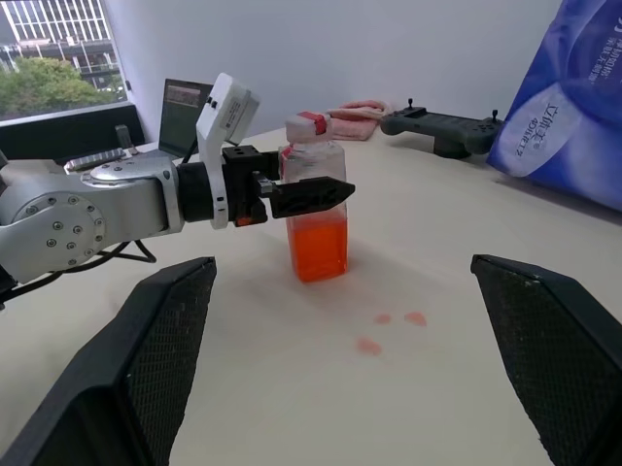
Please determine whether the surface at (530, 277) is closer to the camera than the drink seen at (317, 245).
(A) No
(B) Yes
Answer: B
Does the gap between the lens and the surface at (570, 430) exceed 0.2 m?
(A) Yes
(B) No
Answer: B
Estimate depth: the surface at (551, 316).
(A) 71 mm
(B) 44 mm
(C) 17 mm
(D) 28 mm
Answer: A
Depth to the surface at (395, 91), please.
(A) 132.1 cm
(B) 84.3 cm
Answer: B
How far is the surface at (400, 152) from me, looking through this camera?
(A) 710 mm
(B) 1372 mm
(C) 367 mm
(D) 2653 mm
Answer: A
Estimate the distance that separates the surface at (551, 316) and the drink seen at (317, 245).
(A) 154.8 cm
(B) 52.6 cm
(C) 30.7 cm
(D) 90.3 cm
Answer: C
